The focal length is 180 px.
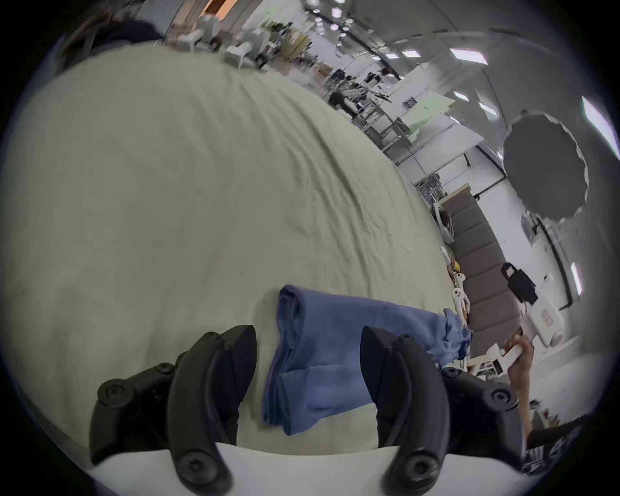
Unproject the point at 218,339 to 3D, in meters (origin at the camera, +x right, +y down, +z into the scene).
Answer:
(-0.045, 0.045, 0.076)

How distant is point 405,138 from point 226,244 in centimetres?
433.9

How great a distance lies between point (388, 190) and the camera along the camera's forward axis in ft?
1.92

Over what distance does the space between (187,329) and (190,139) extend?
196 mm

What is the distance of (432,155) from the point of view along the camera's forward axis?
2.44 meters

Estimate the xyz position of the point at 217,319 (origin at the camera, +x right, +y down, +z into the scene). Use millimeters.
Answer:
(-66, 50, 114)

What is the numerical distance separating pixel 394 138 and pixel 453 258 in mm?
3756

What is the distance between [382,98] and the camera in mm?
2855

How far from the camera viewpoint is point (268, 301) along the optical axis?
147mm

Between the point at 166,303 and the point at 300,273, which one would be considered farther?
the point at 300,273

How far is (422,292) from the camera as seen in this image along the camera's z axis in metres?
0.41

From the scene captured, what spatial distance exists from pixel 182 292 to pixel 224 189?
0.349 feet

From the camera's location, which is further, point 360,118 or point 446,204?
point 360,118

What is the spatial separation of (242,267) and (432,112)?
450.9 centimetres

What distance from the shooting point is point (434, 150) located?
2446mm

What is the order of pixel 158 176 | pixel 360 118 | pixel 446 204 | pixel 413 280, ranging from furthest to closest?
pixel 360 118 > pixel 446 204 > pixel 413 280 > pixel 158 176

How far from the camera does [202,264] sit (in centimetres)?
12.3

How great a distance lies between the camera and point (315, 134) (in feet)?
1.26

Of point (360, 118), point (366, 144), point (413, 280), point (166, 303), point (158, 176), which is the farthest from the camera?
point (360, 118)

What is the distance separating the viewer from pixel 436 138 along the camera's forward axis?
2.50 meters

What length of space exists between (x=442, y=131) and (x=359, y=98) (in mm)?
1931

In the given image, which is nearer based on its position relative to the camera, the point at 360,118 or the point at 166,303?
the point at 166,303

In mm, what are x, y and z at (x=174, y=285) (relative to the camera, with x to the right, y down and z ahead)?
(-94, 25, 104)
